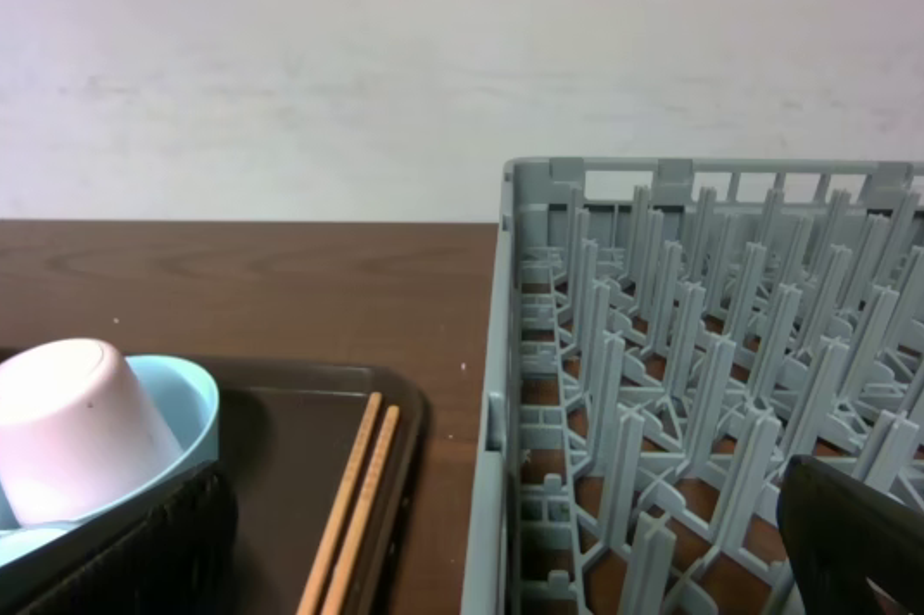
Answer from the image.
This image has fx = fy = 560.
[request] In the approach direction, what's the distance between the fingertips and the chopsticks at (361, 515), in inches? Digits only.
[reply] 5.5
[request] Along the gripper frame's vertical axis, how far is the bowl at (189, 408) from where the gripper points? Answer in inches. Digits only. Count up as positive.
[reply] -4.4
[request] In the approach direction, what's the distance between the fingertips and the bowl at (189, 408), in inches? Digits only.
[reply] 7.3
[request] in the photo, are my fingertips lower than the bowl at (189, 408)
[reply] yes
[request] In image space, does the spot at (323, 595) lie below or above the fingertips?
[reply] below
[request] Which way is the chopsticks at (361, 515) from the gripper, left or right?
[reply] left
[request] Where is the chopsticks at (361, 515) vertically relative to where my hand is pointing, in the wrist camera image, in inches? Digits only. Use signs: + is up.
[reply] -5.7
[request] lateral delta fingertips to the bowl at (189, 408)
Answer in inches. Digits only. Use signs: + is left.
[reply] 6.8
